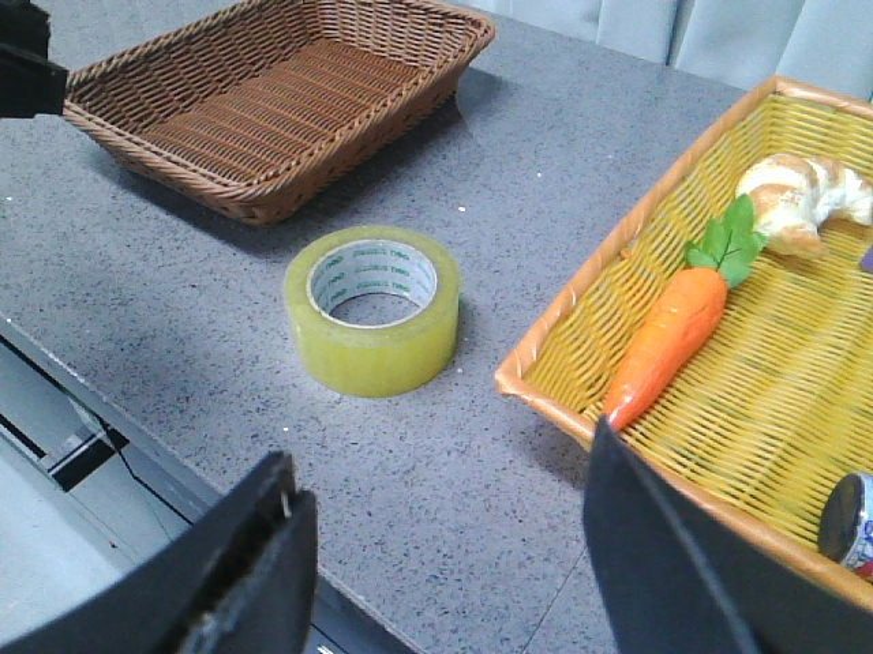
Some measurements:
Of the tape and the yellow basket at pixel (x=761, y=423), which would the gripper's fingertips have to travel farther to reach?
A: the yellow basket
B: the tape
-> A
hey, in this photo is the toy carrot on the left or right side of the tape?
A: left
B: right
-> B
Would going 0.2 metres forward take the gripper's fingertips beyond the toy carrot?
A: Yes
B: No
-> B
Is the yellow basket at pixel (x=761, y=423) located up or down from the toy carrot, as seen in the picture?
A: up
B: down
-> B
